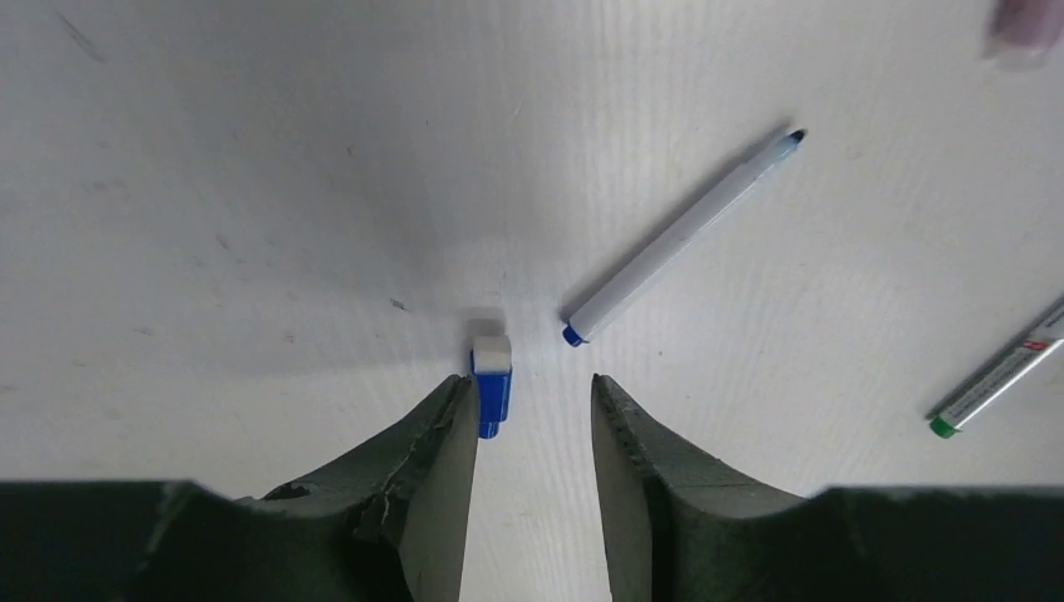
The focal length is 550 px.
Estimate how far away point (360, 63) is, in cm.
11.7
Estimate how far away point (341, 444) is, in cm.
20.1
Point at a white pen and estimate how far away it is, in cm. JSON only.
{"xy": [644, 269], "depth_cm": 15.9}
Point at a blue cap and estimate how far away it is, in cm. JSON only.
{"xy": [570, 335], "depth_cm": 17.3}
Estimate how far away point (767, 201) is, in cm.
15.4
